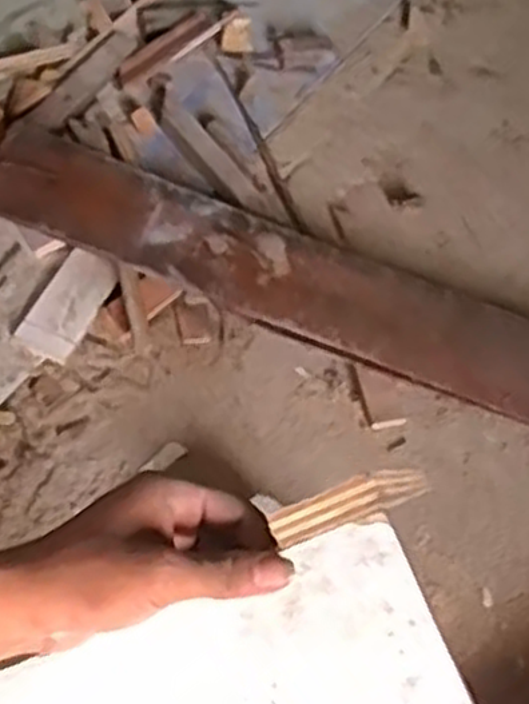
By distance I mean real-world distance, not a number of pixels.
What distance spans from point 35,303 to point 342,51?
1.722ft

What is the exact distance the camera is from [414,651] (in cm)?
40.7

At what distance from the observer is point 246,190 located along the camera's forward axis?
108.1cm

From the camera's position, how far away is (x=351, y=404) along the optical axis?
0.956 meters

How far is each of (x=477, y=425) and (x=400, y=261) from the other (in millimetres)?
222

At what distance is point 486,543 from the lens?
900mm

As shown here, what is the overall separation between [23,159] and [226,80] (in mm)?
296

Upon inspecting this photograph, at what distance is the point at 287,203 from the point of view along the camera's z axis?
3.577 ft

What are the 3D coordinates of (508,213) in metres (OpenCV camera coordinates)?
(0.283, -0.159, 1.129)

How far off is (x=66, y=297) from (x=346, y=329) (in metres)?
0.283

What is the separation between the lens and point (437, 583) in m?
0.873

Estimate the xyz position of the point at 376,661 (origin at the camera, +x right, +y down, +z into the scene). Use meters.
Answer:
(0.049, 0.138, 0.410)

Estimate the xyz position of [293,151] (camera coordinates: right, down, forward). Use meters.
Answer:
(0.032, -0.229, 1.117)

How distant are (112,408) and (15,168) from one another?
256 mm

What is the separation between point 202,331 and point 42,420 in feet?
0.623

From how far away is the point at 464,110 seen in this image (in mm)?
1204

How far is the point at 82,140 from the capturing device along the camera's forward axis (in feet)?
3.492

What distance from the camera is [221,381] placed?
945 millimetres
